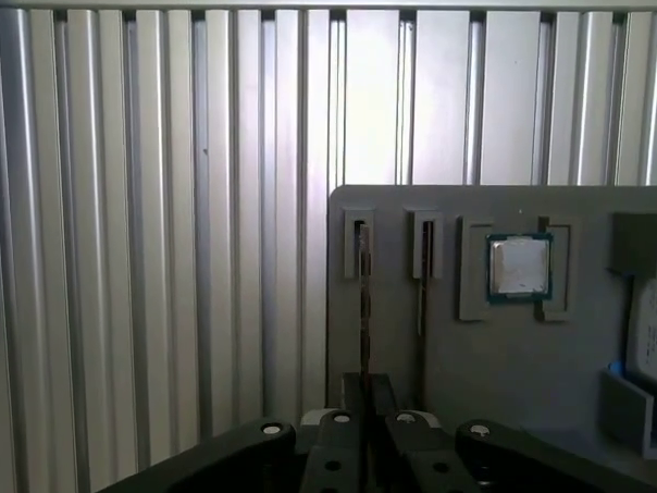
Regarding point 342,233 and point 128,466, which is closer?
point 342,233

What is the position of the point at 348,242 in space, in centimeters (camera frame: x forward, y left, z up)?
(23.2, -1.1, 0.2)

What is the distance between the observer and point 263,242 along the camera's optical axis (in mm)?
250

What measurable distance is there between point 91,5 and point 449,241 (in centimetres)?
24.1

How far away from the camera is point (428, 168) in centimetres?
24.3

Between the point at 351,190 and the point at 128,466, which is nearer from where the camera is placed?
the point at 351,190

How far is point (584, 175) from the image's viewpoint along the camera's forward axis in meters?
0.241

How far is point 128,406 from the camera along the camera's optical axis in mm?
260

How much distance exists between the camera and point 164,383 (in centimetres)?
25.8

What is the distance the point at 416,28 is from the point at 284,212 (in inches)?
4.96

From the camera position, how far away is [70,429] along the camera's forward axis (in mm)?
263

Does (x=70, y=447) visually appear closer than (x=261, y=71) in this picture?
No

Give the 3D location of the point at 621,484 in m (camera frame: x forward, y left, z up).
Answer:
(0.078, -0.055, -0.045)

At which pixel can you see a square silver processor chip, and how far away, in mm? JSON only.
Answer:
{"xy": [518, 267], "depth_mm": 230}

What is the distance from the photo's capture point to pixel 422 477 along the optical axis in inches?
3.22

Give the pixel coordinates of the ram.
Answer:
[362,304]

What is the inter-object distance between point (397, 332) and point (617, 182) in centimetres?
15.1

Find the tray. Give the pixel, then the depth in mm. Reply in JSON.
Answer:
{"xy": [507, 370], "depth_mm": 247}

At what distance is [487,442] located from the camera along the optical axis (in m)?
0.098

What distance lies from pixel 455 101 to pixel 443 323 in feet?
0.412
